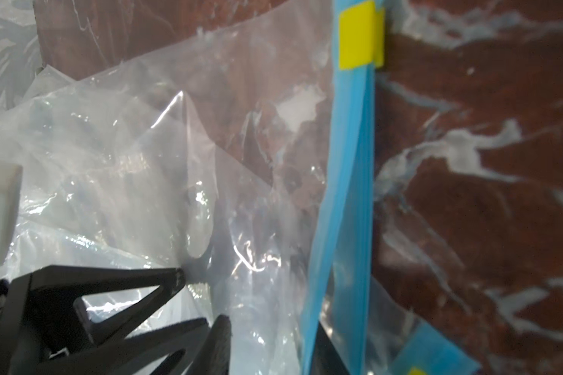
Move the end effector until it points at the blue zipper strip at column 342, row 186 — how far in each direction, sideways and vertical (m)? Right: 0.026 m, up: 0.047 m
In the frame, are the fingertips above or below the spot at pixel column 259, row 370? Above
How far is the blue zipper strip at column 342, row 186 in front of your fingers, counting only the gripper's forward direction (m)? 0.015 m
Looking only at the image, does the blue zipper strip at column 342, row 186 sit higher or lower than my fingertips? Higher
